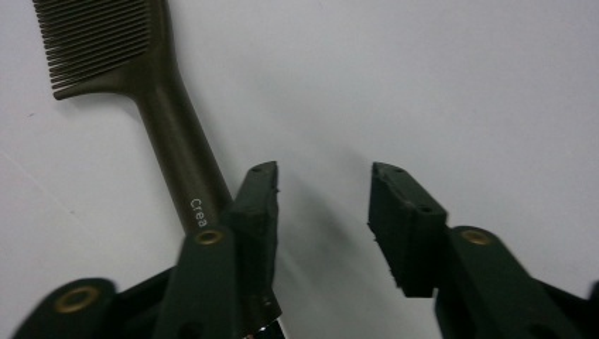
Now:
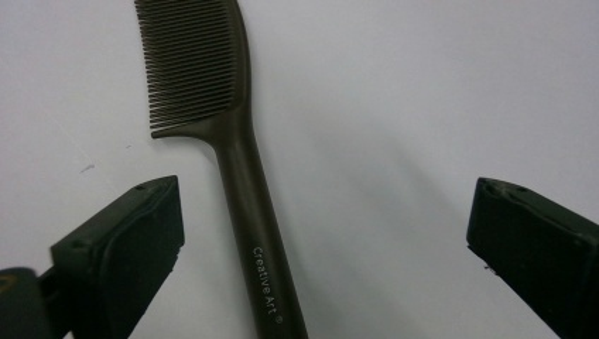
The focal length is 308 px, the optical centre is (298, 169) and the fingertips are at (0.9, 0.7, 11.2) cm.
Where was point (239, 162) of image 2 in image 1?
[162, 106]
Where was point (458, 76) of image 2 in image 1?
out of view
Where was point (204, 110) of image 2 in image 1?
[115, 61]
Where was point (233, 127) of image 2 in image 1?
[152, 70]
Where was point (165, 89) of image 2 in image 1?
[66, 44]
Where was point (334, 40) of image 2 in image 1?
out of view
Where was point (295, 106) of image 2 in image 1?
[230, 48]
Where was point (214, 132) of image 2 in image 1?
[129, 80]
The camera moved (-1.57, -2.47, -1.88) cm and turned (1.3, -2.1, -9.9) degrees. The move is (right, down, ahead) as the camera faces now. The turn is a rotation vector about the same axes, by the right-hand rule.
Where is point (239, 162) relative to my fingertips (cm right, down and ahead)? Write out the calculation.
Match in image 1: (162, 106)
Lens distortion: small
Without the rotation = (162, 106) rotated by (-1.3, 2.1, 9.9) degrees = (188, 93)
Parallax in y = 93 - 162 = -69 px
Pixels from centre = 93 - 169 = -76 px
Depth = (focal length * move down - pixels from centre * move ahead) / parallax = (308 * (-2.47) - (-76) * (-1.88)) / (-69) = (-760.76 - 142.88) / (-69) = -903.64 / (-69) = 13.1 cm
Right of the camera = (x - centre x) * depth / focal length = (239 - 298) * 13.1 / 308 = -2.5 cm
Down from the camera = (y - centre y) * depth / focal length = (162 - 169) * 13.1 / 308 = -0.3 cm
Offset = (right, down, depth) - fingertips = (-2.5, -0.3, 13.1) - (0.9, 0.7, 11.2) = (-3.4, -1.0, 1.9) cm
Between the fingers? no
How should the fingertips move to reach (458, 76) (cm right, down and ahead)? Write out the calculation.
Match in image 1: out of view, so can't triangulate
Depth ≈ 17.9 cm
Right of the camera = (x - centre x) * depth / focal length = (458 - 298) * 17.9 / 308 = 9.3 cm
Down from the camera = (y - centre y) * depth / focal length = (76 - 169) * 17.9 / 308 = -5.4 cm
Offset = (right, down, depth) - fingertips = (9.3, -5.4, 17.9) - (0.9, 0.7, 11.2) = (8.4, -6.1, 6.7) cm
Between the fingers? no
